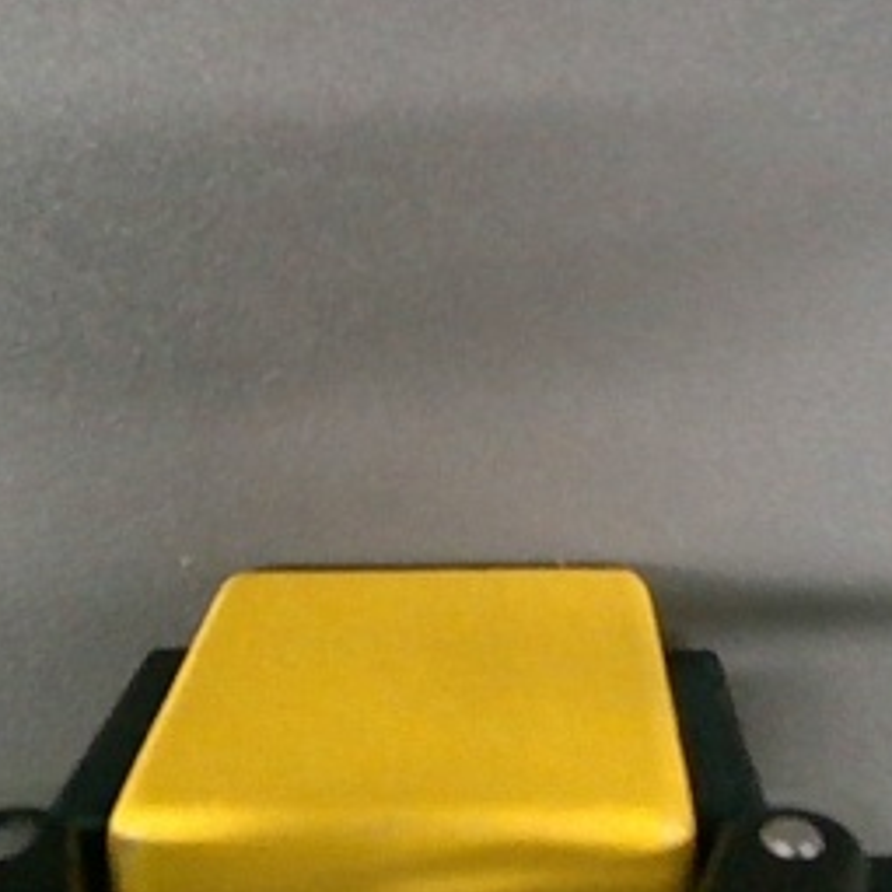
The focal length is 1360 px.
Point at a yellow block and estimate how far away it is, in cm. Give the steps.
Position in the image: (400, 799)
Edges: (106, 830), (694, 830)
Size in pixels = 694 - 106 = 588 px
Actual size: about 4.7 cm
Depth = focal length * actual size / size in pixels = 1360 * 4.7 / 588 = 10.9 cm
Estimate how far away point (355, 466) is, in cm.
15.0
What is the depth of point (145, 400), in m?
0.149
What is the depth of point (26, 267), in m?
0.146
